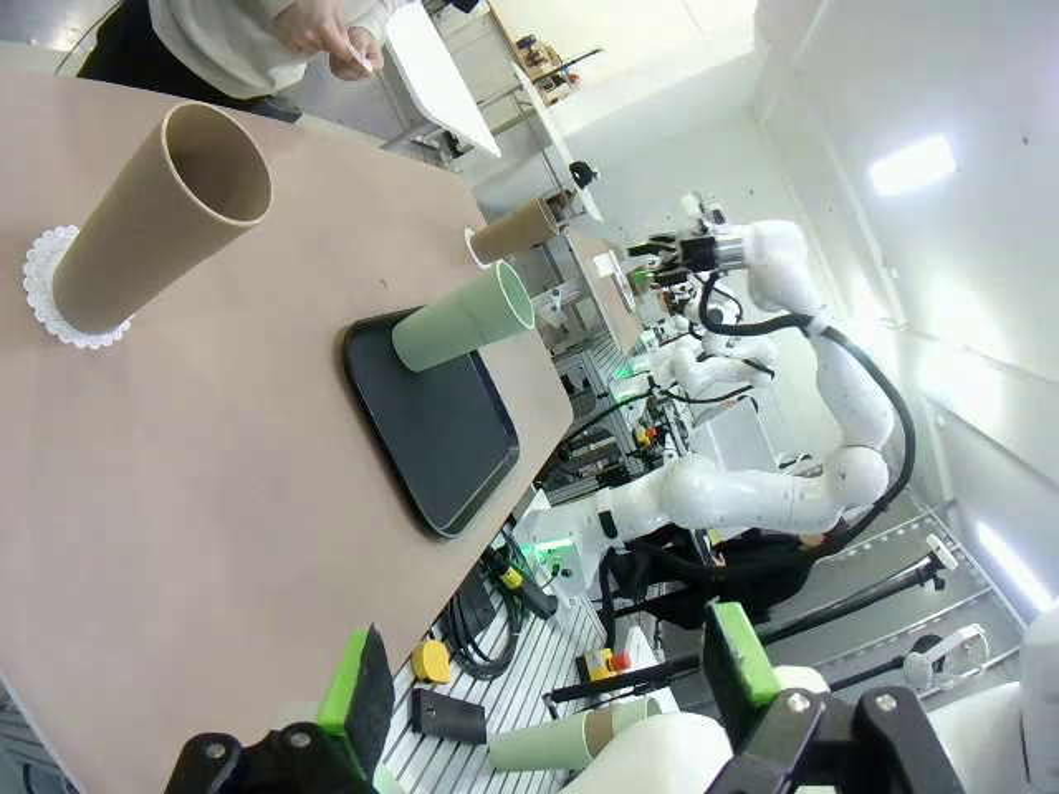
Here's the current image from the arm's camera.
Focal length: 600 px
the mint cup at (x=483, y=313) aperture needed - 68 mm
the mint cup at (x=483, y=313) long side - 170 mm
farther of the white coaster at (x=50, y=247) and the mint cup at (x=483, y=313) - the mint cup
